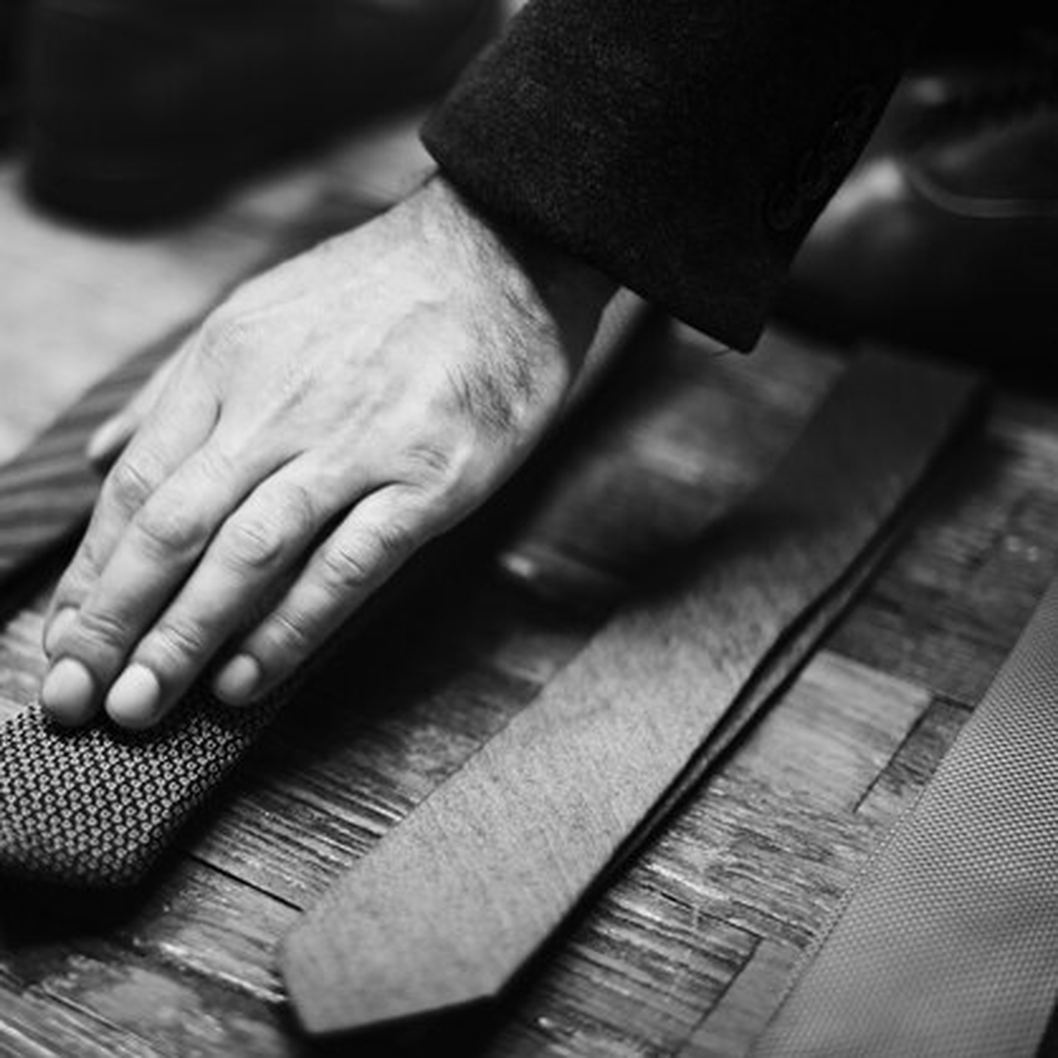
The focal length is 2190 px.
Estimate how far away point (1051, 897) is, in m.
0.648
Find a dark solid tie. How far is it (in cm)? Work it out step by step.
Position in the image: (621, 720)
Edges: (322, 1028), (960, 375)
Size in pixels = √((960 − 322)² + (1028 − 375)²) = 913 px
Real size ≈ 29.0 cm
Depth = focal length × real size ÷ size in pixels = 2190 × 29.0 ÷ 913 = 69.6 cm
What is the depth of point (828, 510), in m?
0.791
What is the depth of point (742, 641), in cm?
73.2
